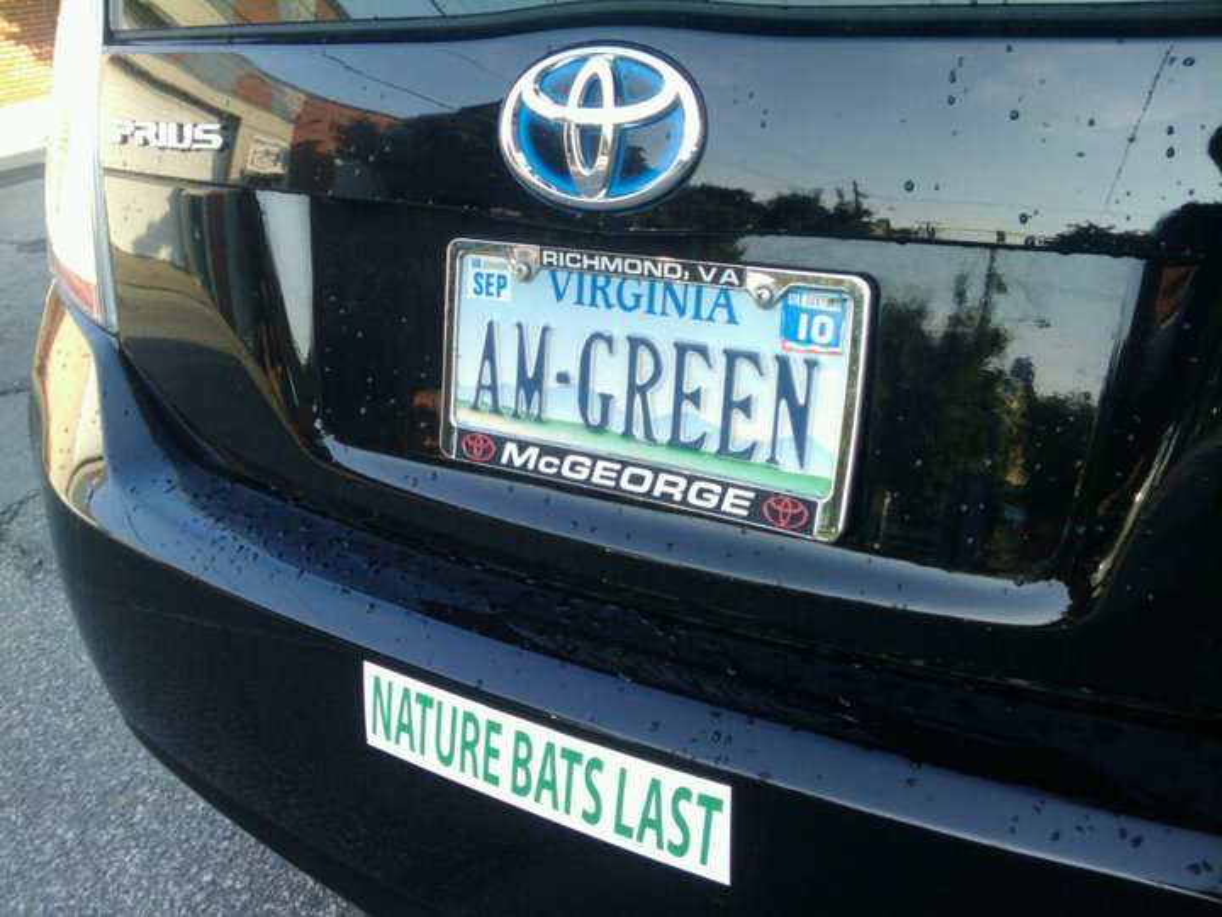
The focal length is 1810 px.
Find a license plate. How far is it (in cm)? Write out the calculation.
Position in the image: (659, 379)
Edge pixels: (448, 338), (856, 416)
Size in the image = sqrt((856 - 448)**2 + (416 - 338)**2) = 415 px
Physical size ~ 28.7 cm
Depth = focal length * physical size / size in the image = 1810 * 28.7 / 415 = 125.2 cm
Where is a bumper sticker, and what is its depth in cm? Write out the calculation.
Position in the image: (552, 775)
Edge pixels: (365, 700), (728, 843)
Size in the image = sqrt((728 - 365)**2 + (843 - 700)**2) = 390 px
Physical size ~ 27.6 cm
Depth = focal length * physical size / size in the image = 1810 * 27.6 / 390 = 128.1 cm
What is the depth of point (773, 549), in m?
1.247
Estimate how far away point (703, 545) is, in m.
1.274
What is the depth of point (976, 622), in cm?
118.5
